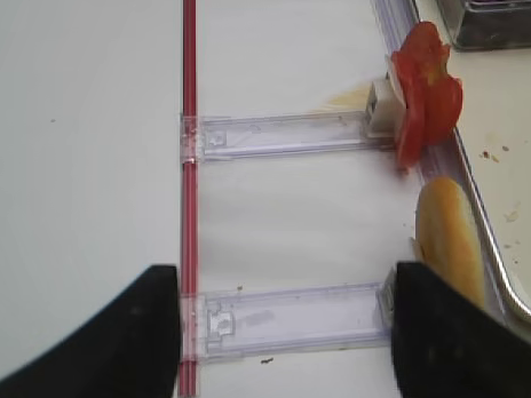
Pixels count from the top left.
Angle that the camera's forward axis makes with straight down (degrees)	31 degrees
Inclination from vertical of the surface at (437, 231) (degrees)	3 degrees
